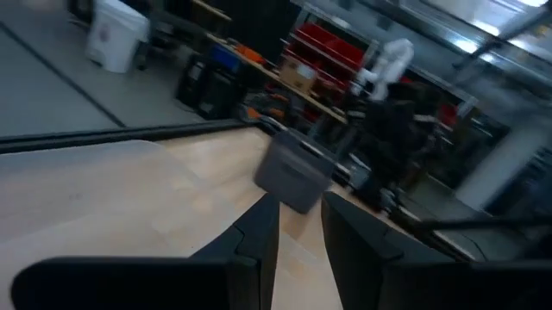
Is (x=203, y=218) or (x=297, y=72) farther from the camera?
(x=297, y=72)

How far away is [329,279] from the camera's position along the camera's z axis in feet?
1.261

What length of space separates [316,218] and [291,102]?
304.5 centimetres

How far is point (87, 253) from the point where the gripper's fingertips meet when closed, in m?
0.222

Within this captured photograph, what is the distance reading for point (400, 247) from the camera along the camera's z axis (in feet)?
0.210

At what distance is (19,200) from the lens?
0.244 m

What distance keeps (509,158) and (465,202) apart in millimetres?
916

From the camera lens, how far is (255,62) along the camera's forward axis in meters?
3.267

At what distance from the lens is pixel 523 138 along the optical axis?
13.510 feet

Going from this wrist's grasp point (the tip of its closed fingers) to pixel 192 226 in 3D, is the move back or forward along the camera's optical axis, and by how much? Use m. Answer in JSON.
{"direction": "forward", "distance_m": 0.222}

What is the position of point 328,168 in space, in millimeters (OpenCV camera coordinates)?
(122, 25, 679)

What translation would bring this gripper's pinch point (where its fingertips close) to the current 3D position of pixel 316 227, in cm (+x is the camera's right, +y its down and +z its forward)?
(5.8, 10.3, 38.1)

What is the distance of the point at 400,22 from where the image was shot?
4229mm

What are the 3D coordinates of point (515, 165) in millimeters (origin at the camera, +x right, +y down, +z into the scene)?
(3625, 117, 4215)

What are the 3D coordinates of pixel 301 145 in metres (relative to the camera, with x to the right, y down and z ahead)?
(0.060, -0.031, 0.718)

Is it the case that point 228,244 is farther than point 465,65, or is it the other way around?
point 465,65

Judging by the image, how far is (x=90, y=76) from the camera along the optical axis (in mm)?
2688

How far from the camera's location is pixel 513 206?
4.317 metres

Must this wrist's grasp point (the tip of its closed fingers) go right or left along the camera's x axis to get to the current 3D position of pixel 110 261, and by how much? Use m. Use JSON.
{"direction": "left", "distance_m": 0.031}

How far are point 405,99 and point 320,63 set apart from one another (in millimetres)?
3524

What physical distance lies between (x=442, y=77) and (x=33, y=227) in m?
5.010

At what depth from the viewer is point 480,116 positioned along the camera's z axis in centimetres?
424.0

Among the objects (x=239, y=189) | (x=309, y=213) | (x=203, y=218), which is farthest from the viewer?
(x=309, y=213)

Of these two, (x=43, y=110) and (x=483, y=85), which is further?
(x=483, y=85)

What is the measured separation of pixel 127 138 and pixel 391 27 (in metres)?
4.780

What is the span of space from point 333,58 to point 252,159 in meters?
3.518

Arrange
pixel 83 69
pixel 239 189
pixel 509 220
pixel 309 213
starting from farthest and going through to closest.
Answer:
pixel 83 69, pixel 509 220, pixel 309 213, pixel 239 189
